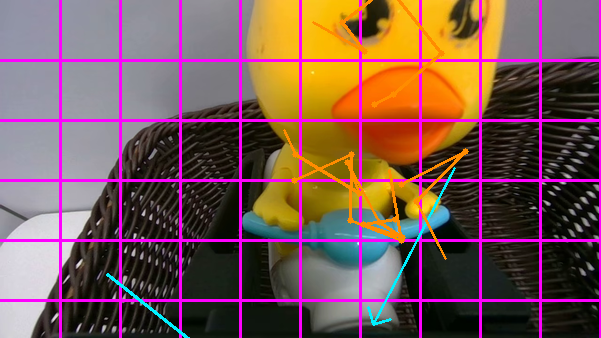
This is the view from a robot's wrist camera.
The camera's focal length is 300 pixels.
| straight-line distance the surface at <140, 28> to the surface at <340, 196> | 14.2 cm |
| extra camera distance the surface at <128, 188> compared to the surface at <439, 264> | 9.2 cm |
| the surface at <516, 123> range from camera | 17.8 cm |
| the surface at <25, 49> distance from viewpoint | 17.6 cm |
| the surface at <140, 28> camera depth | 16.2 cm |
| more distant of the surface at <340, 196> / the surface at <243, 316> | The surface at <340, 196> |
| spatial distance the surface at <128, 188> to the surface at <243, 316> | 14.1 cm |
